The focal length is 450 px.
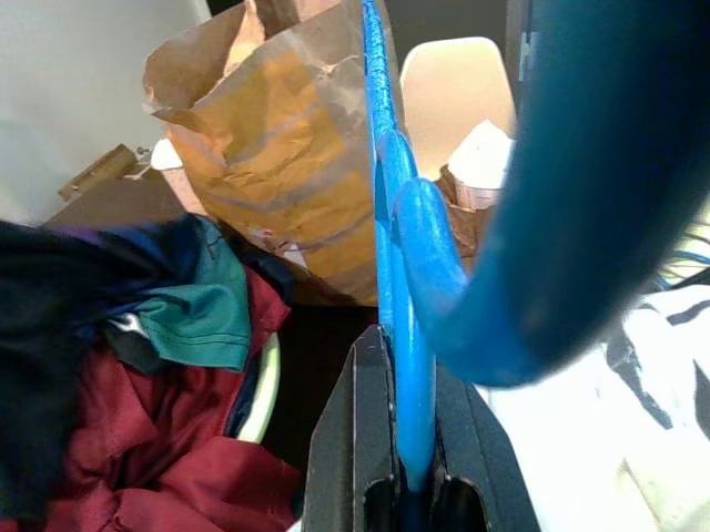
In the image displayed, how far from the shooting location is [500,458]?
6.8cm

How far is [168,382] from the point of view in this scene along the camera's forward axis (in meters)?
0.266

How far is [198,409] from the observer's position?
0.891 ft

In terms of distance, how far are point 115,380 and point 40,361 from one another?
0.037m

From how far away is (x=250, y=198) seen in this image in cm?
30.9

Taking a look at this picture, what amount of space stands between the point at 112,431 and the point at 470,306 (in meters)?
0.237

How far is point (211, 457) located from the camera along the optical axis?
248mm

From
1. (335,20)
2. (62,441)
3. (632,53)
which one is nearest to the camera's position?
(632,53)

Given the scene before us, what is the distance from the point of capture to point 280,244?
337 millimetres

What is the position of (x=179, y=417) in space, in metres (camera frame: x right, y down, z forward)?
(-0.103, 0.093, 0.262)

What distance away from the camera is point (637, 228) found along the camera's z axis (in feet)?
0.166

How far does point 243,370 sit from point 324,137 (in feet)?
0.519

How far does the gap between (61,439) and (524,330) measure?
24.0 cm

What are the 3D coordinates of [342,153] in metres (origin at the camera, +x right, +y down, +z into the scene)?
(-0.008, -0.070, 0.299)

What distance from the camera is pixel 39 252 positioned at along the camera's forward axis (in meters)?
0.249

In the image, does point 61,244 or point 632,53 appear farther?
point 61,244

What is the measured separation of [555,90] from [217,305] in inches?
10.87

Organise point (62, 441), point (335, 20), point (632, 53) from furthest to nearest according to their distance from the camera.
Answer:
point (335, 20)
point (62, 441)
point (632, 53)

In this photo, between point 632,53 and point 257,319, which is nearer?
point 632,53

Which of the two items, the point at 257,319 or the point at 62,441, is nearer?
the point at 62,441

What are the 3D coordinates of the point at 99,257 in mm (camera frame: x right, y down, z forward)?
(-157, -1, 275)

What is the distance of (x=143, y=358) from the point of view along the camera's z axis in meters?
0.257

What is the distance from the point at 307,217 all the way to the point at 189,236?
0.094 m
